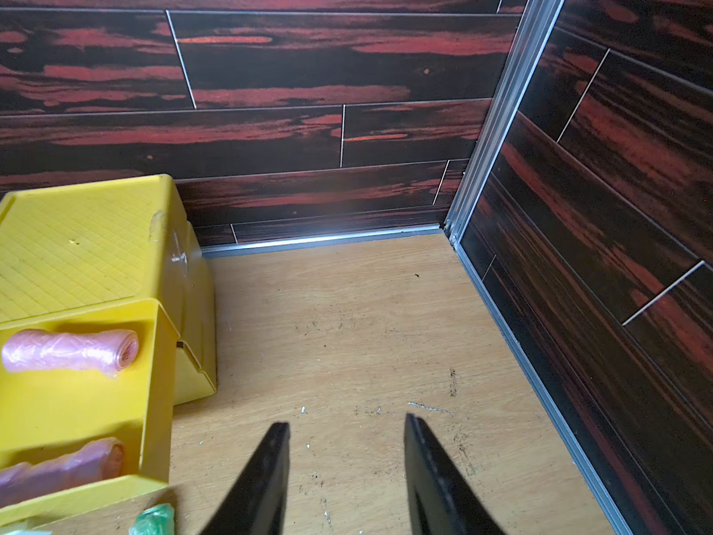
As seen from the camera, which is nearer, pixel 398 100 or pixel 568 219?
pixel 568 219

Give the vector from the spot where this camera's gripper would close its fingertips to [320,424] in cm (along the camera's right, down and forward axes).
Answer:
(-4.7, 15.7, 32.8)

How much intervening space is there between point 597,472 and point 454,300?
0.984 feet

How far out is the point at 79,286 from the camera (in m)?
0.272

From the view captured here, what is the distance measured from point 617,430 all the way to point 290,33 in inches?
26.06

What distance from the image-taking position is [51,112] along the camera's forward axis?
15.53 inches

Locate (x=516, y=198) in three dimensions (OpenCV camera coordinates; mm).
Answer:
(284, -115, 552)

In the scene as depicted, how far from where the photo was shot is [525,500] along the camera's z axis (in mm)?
393

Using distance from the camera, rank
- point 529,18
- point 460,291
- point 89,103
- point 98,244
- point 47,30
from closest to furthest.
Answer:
point 98,244
point 47,30
point 89,103
point 529,18
point 460,291

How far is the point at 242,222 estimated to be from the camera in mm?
609

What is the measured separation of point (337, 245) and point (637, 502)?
0.572 metres

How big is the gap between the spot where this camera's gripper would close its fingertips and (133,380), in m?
0.294

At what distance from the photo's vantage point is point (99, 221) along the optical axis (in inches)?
12.87

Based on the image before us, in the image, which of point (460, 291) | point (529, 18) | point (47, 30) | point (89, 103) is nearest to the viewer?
point (47, 30)

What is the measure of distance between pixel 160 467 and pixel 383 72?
530 millimetres

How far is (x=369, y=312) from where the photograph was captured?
55.1 cm

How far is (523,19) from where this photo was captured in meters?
0.462

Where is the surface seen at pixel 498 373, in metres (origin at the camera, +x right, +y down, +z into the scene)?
(0.228, 0.160, 0.498)

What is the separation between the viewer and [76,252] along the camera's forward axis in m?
0.298

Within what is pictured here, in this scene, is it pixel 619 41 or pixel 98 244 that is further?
pixel 619 41

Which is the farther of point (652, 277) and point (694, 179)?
point (652, 277)

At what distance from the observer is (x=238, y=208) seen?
58.2 cm

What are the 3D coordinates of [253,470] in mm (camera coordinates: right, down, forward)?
(-26, 47, 73)

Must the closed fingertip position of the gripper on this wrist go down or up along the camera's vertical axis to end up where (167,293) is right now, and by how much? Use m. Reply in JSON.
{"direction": "up", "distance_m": 0.025}

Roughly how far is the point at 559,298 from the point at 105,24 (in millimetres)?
714

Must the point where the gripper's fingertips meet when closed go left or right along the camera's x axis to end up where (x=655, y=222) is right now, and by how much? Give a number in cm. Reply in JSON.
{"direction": "right", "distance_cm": 33.6}

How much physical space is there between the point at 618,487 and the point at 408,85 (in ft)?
2.025
